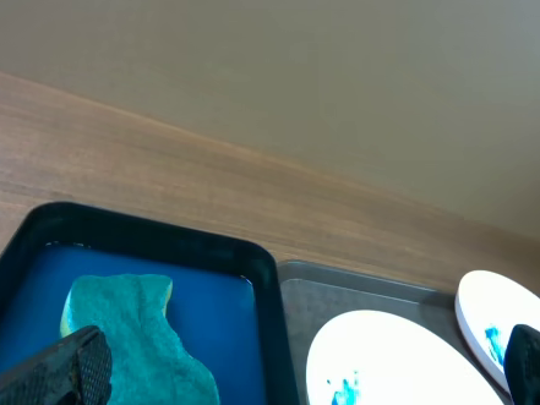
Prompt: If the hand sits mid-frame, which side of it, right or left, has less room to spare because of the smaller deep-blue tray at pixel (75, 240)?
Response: Left.

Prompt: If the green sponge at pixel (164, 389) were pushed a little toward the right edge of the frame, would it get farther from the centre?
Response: No.

